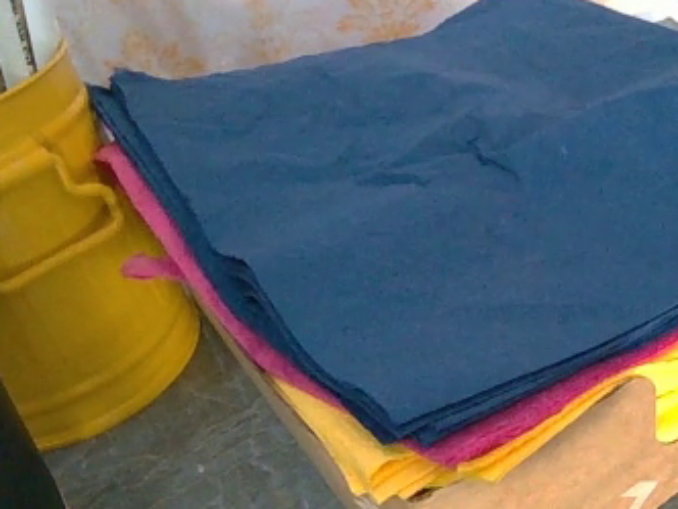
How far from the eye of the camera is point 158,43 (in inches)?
18.81

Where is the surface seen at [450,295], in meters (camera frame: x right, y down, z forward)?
(0.026, 0.010, 0.185)

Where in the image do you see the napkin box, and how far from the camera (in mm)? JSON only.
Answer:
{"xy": [668, 469], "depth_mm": 191}

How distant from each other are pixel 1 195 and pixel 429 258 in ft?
0.409

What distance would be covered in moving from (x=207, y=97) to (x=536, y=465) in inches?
7.12

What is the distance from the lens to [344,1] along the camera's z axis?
47.9 centimetres

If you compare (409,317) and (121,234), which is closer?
(409,317)

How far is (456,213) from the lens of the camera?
0.219 meters

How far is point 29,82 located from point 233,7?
0.248 m

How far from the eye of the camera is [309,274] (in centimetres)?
20.0

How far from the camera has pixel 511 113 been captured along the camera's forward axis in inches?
10.20

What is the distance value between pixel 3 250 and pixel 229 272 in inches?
2.86

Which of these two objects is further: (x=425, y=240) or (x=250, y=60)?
(x=250, y=60)

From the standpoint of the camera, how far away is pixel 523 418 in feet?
0.500

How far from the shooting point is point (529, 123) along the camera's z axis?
0.252 metres

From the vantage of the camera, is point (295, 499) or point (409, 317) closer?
point (409, 317)

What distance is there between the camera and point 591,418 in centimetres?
16.3

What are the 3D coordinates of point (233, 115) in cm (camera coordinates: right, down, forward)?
(-3.4, -4.7, 28.0)
